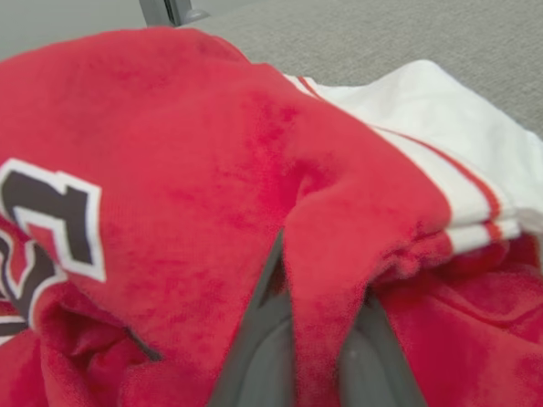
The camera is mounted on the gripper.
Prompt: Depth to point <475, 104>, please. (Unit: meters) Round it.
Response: That's 0.13 meters.

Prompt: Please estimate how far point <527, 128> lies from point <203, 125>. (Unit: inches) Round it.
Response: Roughly 6 inches.

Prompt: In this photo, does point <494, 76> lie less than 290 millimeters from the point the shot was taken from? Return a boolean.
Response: True

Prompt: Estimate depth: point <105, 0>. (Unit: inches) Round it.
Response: Maybe 21 inches.

